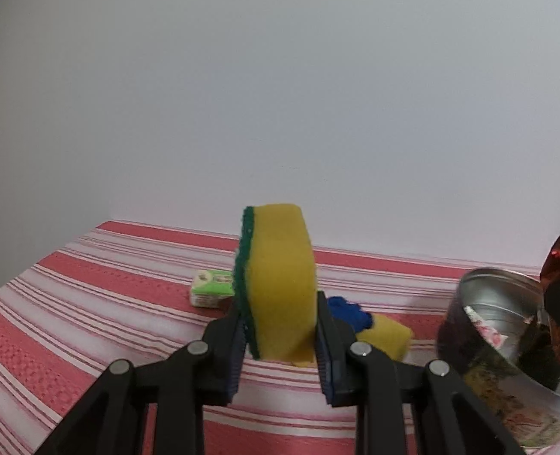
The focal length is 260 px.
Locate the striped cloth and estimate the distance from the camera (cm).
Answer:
(72, 325), 20.0 cm

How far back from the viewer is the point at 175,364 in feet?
0.222

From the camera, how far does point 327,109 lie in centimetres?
41.0

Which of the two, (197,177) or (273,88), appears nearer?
(273,88)

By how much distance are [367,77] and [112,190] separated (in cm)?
54.3

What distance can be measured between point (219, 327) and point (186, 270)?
0.282m

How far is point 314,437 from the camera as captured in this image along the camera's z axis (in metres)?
0.146

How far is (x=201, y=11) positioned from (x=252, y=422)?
0.572m

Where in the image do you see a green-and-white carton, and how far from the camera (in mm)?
(212, 289), 271 mm

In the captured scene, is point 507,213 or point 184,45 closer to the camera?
point 184,45

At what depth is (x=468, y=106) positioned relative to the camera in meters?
0.381

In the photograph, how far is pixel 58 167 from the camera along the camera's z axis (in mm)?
459

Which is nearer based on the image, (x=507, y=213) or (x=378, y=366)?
(x=378, y=366)

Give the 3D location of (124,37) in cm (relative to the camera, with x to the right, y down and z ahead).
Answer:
(-30.5, -37.4, 35.3)

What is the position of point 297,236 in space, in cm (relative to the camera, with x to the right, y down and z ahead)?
(0.7, 0.3, 10.3)

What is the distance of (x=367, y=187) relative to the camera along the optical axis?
457 mm

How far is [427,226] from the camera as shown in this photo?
477 millimetres

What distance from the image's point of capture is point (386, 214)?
473mm

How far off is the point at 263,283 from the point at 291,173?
0.384 metres

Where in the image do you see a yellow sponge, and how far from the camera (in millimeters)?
(281, 278), 90 millimeters
